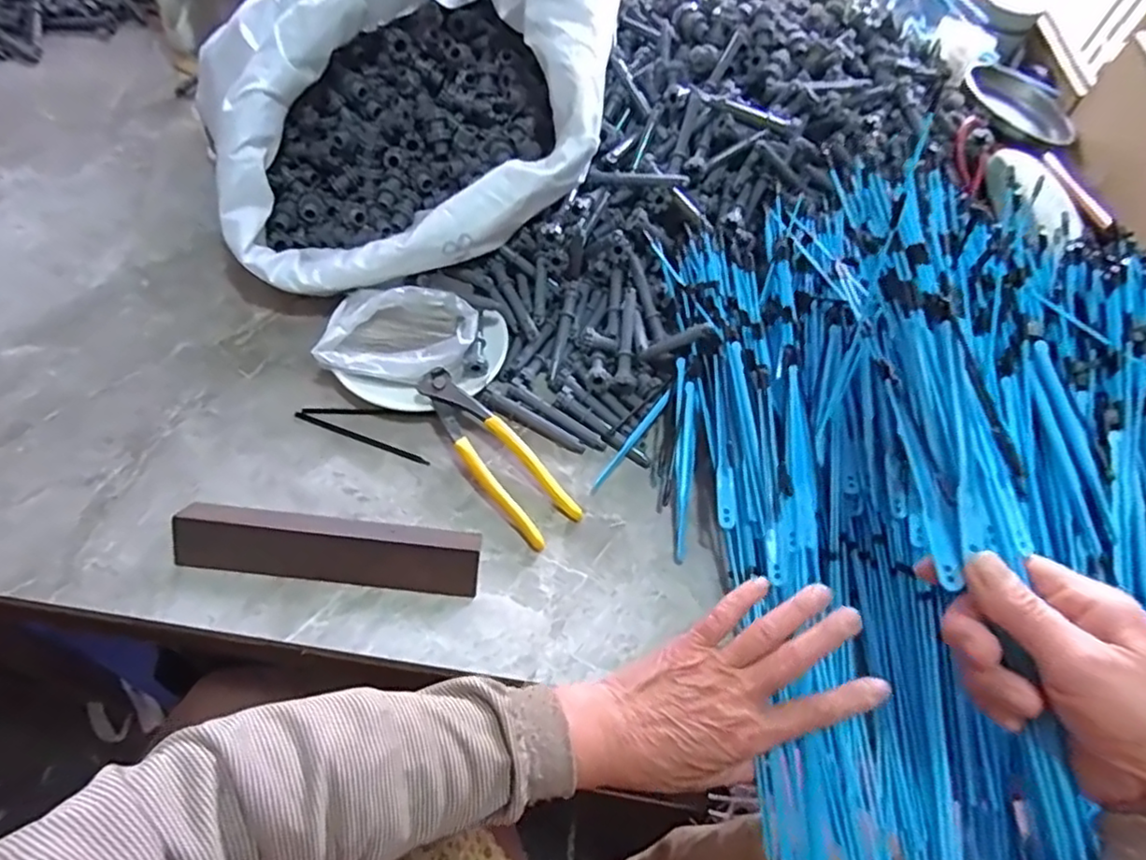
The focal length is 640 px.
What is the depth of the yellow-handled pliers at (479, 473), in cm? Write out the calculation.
Edges: (440, 369), (575, 522)
Physical span parallel to the image plane ≈ 16.0 cm
Span in pixels = √((575 − 440)² + (522 − 369)²) = 204 px
Depth = focal length × physical span / span in pixels = 640 × 16.0 / 204 = 50.2 cm
